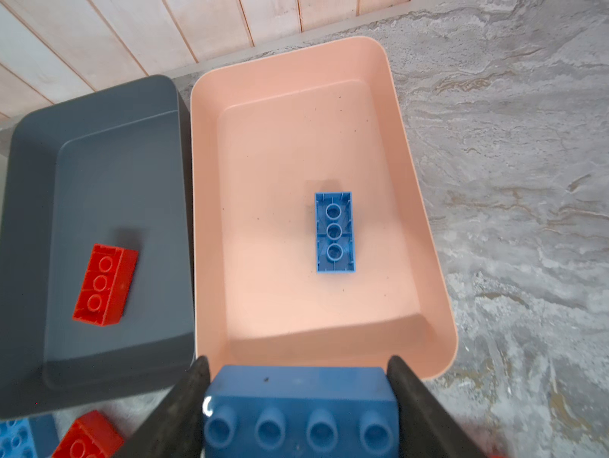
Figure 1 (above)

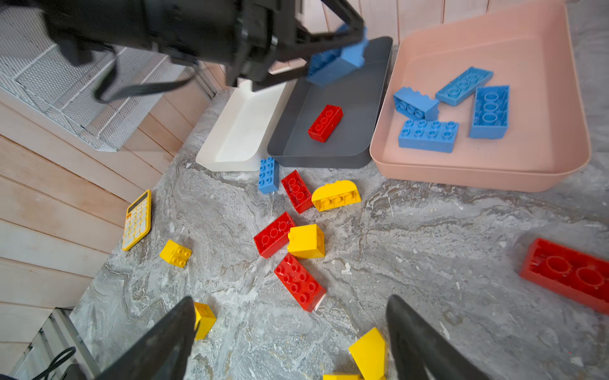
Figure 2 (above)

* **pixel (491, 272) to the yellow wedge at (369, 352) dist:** 13.7cm
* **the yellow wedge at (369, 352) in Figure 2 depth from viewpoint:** 18.8cm
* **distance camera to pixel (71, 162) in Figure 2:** 52.5cm
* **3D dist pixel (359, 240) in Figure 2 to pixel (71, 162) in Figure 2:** 68.8cm
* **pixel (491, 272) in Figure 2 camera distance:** 20.3cm
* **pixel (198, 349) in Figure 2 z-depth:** 29.6cm
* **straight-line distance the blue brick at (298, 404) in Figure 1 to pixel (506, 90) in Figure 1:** 31.8cm
